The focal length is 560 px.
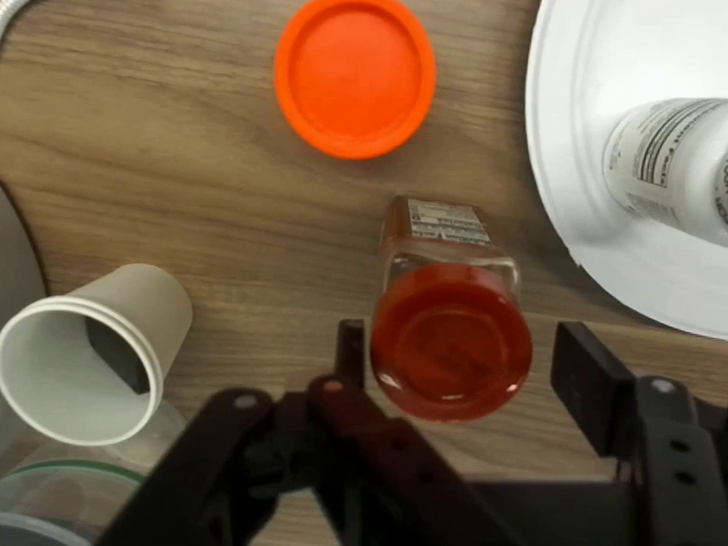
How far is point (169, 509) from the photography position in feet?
0.281

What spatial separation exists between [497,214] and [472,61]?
64 millimetres

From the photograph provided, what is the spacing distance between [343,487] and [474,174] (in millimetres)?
164

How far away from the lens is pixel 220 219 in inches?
9.78

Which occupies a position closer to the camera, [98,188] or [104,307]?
[104,307]

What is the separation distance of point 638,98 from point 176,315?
0.212 metres

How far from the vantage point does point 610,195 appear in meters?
0.226

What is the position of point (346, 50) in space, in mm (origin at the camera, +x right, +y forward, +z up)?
(-5, 174, 69)

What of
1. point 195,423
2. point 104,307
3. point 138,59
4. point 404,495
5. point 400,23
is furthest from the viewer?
point 138,59

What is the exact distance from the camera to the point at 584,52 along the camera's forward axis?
8.07 inches

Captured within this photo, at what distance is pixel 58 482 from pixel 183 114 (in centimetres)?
15.3

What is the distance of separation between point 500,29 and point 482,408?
5.82 inches

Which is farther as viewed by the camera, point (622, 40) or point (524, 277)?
point (524, 277)

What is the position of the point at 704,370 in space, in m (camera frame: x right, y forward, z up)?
(0.160, 0.263, -0.046)

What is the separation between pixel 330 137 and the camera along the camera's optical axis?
180 millimetres

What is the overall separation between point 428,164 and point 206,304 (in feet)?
0.401

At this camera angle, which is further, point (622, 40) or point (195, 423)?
point (622, 40)

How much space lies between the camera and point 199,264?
256 millimetres

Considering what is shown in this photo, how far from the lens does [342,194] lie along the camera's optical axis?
24.1 centimetres

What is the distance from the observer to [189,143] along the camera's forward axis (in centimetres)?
23.7

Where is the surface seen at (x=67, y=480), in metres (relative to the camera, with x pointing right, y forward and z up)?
(-0.113, 0.212, -0.080)

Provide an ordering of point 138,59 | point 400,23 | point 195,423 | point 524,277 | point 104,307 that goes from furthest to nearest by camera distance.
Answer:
1. point 524,277
2. point 138,59
3. point 104,307
4. point 400,23
5. point 195,423

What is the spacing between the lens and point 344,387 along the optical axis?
0.400 ft
